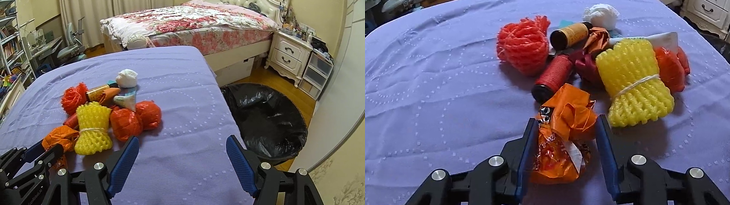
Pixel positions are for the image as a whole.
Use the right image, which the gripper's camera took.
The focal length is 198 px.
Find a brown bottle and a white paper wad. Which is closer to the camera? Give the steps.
Brown bottle: pixel (570, 34), depth: about 21.6 cm
White paper wad: pixel (601, 15), depth: about 25.0 cm
Depths: 21.6 < 25.0
Answer: brown bottle
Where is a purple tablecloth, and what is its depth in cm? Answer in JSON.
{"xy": [419, 84], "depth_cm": 18.8}
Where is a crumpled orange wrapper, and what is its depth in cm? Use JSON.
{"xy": [564, 141], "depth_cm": 10.4}
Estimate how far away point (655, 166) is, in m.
0.07
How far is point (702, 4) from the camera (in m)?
1.42
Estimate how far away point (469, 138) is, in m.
0.15
